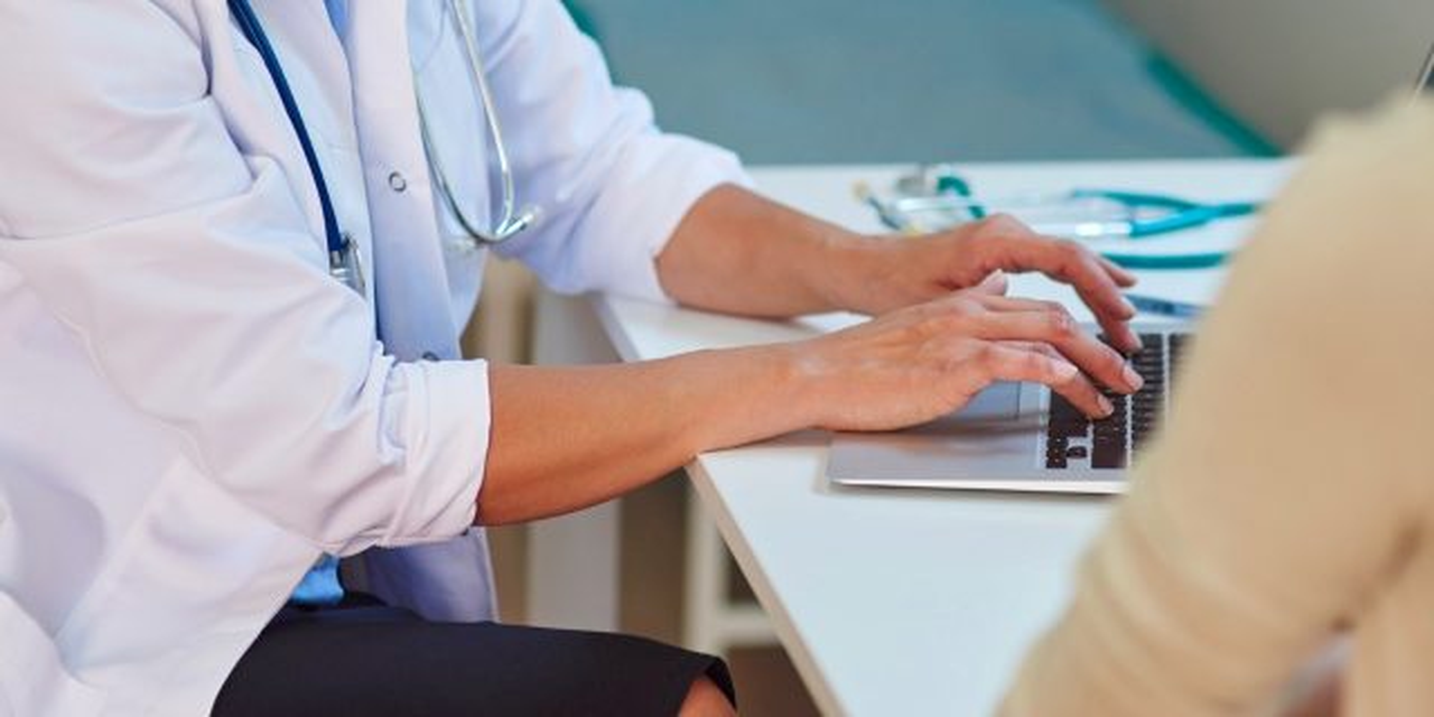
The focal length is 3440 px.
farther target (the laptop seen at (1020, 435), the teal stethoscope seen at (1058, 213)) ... the teal stethoscope
